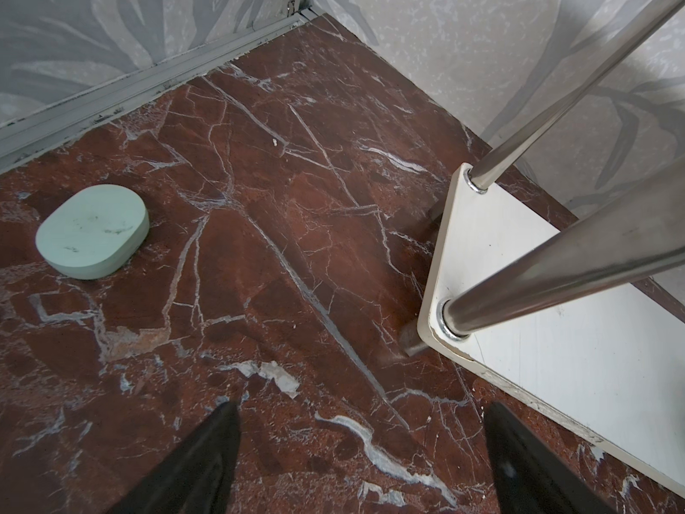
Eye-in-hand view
Prompt: depth of the surface at (606, 283)
(Unit: metres) Digits only.
Response: 0.117

Prompt: depth of the surface at (140, 299)
(Unit: metres) Digits only.
Response: 0.204

Prompt: depth of the surface at (43, 226)
(Unit: metres) Digits only.
Response: 0.181

Prompt: depth of the surface at (535, 331)
(Unit: metres) Digits only.
Response: 0.231

Prompt: depth of the surface at (196, 177)
(Unit: metres) Digits only.
Response: 0.257

Prompt: depth of the surface at (578, 40)
(Unit: metres) Digits only.
Response: 0.377

Prompt: Between the surface at (140, 299) and the surface at (578, 40), what's the distance in metres? Digits only.
Response: 0.584

